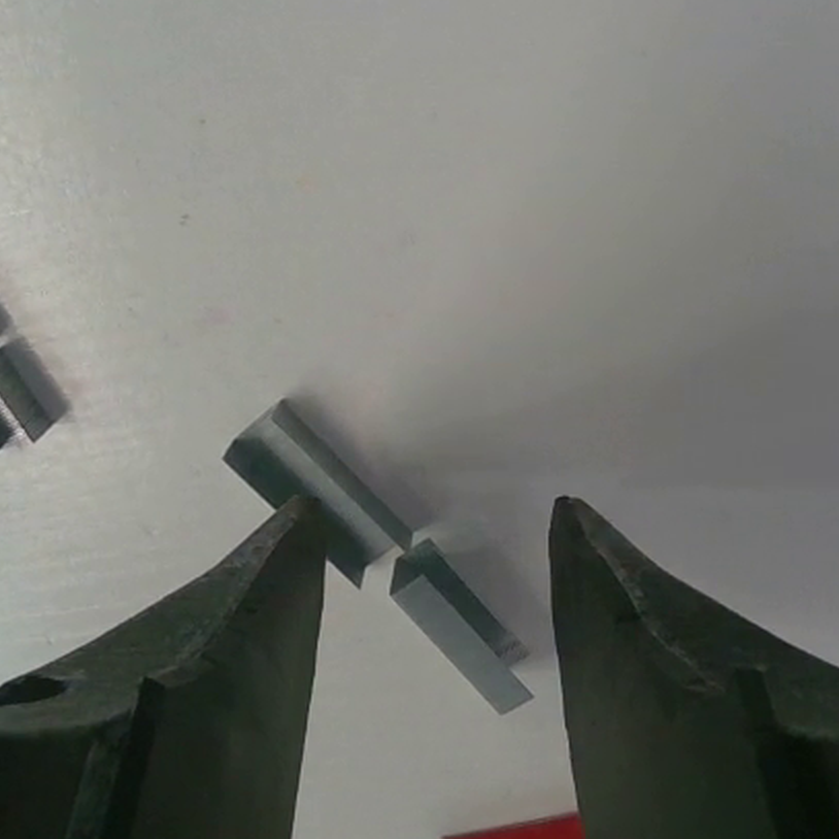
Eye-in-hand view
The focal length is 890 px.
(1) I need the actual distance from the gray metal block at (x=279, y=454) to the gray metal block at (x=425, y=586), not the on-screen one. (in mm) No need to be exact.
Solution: 35
